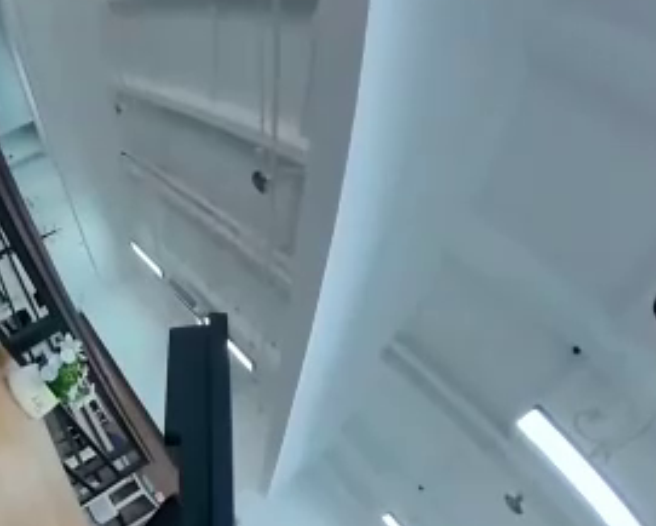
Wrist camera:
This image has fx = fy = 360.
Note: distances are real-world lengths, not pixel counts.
Let me check the distance from the spot at column 83, row 15 to the spot at column 434, row 466.

About 7.29 m apart.

Let me check the distance from the spot at column 146, row 32 to the spot at column 315, row 180.

About 4.18 m apart.

Let me check the distance from the spot at column 15, row 420 to the spot at column 192, row 25.

About 4.39 m apart.

